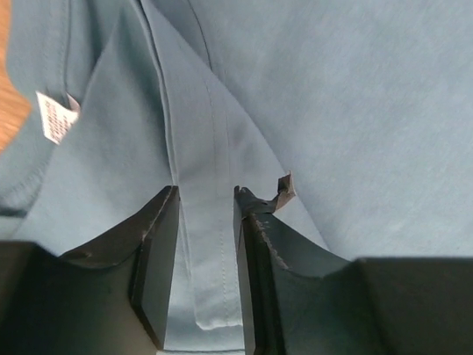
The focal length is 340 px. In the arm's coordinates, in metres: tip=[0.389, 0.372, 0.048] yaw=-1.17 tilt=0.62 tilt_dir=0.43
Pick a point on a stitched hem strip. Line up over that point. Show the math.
Stitched hem strip: pixel (214, 234)
Spot straight below the gripper: (205, 186)
Error right in the image ≈ 0.004 m
Error up in the image ≈ -0.027 m
Image right, in the arm's axes = (cos(yaw), sin(yaw)) = (cos(-1.17), sin(-1.17)) = (0.390, -0.921)
Image up, in the arm's axes = (-sin(yaw), cos(yaw)) = (0.921, 0.390)
Move = error right · image right + error up · image up = 0.004 · (0.390, -0.921) + (-0.027) · (0.921, 0.390) = (-0.023, -0.014) m
New position = tip + move = (0.389, 0.372) + (-0.023, -0.014) = (0.366, 0.358) m
Distance to move = √((-0.023)² + (-0.014)²) = 0.027 m
Lined up already (within 0.02 m)? 0.027 ≥ 0.02, so no
